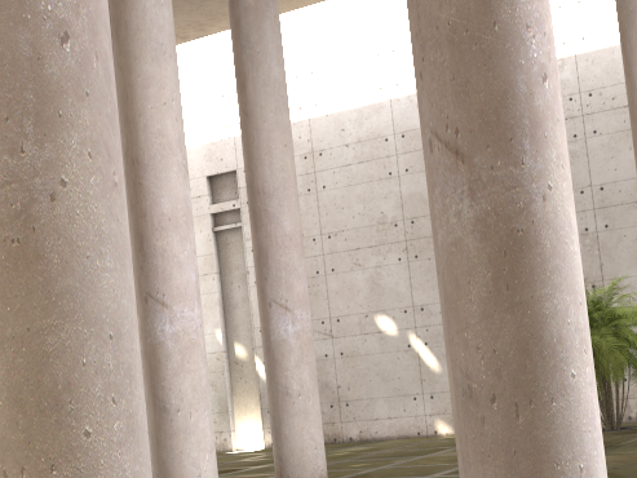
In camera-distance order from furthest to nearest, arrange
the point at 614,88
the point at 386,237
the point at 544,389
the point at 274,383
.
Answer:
the point at 386,237 > the point at 614,88 > the point at 274,383 > the point at 544,389

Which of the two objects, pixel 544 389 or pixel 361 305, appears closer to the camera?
pixel 544 389

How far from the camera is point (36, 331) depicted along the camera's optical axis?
14.7 ft

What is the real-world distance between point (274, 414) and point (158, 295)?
3.93 metres

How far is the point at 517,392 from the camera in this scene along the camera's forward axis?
5939 mm

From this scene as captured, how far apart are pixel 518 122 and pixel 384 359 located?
22.0m

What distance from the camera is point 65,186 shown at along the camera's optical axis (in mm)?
4612

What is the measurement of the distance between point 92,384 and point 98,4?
162 cm

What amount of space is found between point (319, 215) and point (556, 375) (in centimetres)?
2311

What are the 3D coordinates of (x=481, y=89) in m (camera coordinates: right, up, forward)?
(0.87, 0.79, 6.14)

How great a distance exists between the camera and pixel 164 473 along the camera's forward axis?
45.9 ft

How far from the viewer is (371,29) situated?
28.5 metres

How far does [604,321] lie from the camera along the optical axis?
2279 centimetres

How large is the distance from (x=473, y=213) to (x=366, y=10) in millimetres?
23410

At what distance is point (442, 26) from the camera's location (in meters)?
6.26

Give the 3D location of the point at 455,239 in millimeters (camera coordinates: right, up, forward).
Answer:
(738, -5, 6175)

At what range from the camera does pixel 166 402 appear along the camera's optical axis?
46.1 feet

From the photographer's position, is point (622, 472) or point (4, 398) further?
point (622, 472)

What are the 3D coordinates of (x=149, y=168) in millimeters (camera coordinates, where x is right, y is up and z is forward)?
(-2113, 874, 14381)

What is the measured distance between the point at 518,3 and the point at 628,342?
57.9 feet

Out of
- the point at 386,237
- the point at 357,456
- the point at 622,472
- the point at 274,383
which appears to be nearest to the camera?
the point at 622,472

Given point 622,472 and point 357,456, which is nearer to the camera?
point 622,472

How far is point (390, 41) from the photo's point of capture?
28.2 meters
